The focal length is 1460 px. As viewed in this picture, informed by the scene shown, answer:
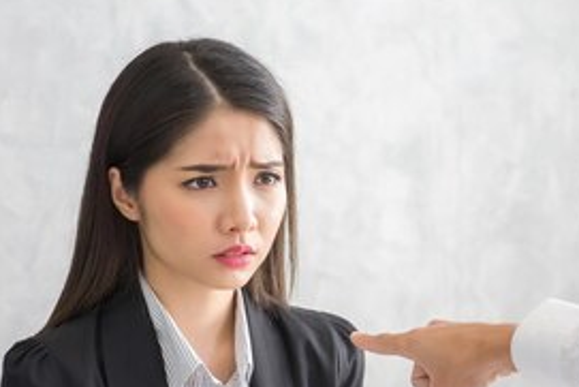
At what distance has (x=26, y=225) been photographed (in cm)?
302

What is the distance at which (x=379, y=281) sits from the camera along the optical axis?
3443 millimetres

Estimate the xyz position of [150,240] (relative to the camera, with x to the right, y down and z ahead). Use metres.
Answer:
(-0.20, 0.07, 2.13)

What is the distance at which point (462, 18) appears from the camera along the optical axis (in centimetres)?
353

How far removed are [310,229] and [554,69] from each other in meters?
0.81

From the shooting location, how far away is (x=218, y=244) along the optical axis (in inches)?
81.3

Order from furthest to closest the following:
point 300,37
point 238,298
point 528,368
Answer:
point 300,37 → point 238,298 → point 528,368

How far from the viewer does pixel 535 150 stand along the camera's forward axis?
12.0ft

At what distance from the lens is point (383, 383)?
3.47 meters

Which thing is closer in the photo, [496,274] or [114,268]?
[114,268]

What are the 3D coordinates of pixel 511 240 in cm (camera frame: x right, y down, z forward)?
(56, 12, 363)

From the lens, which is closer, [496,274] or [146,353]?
[146,353]

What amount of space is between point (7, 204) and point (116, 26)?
1.42 feet

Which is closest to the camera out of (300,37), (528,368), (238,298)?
(528,368)

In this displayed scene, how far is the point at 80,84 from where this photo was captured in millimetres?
3057

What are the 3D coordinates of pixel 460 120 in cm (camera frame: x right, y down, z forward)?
(41, -18, 354)

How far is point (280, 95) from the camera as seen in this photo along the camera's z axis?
7.14 feet

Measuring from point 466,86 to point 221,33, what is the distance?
2.22ft

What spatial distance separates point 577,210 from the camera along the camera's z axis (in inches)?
147

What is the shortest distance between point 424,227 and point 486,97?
364mm

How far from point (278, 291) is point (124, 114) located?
1.23 feet

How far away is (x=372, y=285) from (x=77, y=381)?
1503 millimetres
